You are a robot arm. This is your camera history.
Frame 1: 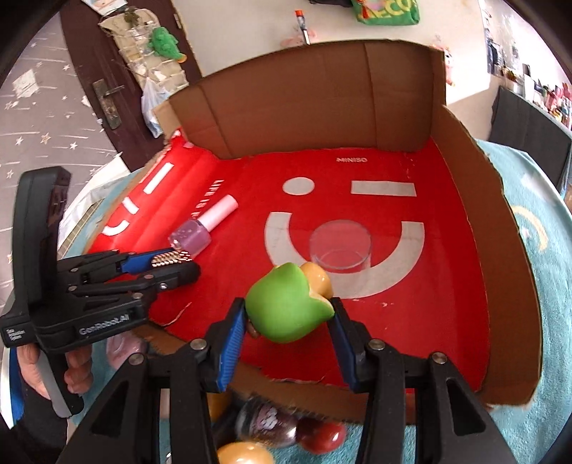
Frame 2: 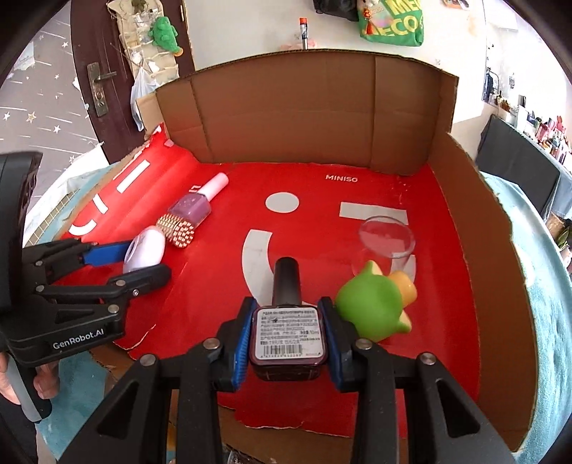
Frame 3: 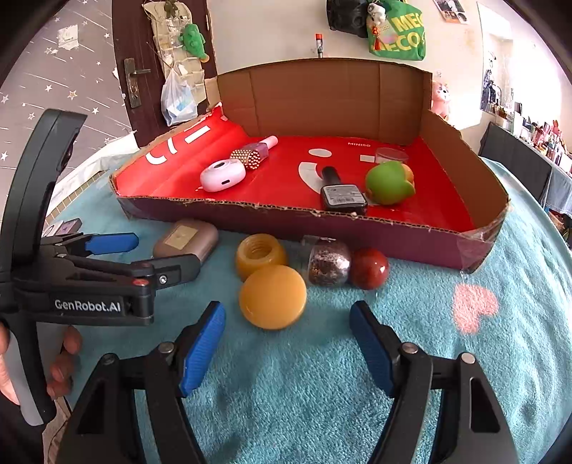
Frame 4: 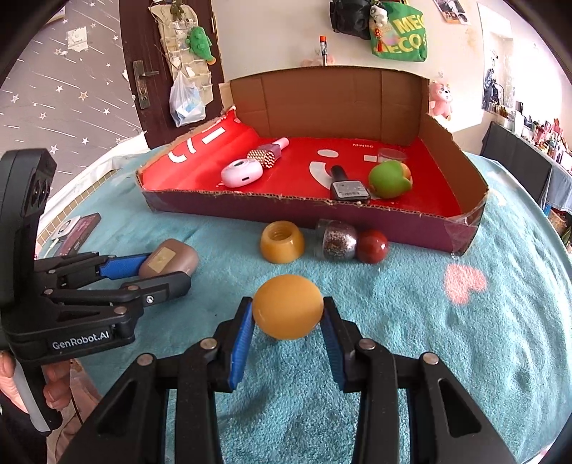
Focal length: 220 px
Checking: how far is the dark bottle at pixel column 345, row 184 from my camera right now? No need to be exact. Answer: 202 millimeters
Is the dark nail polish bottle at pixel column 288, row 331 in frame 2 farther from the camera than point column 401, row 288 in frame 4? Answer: No
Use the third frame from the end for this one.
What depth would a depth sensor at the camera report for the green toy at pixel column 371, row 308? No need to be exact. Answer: 100 millimeters
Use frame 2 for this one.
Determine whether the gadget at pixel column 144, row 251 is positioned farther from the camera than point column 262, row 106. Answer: No
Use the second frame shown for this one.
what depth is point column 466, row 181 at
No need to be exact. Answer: 115 millimeters
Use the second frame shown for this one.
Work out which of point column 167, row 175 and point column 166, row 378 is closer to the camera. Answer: Point column 166, row 378
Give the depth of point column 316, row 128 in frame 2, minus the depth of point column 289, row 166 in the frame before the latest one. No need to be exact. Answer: -40 millimeters
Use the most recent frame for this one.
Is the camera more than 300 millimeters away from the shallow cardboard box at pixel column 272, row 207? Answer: No
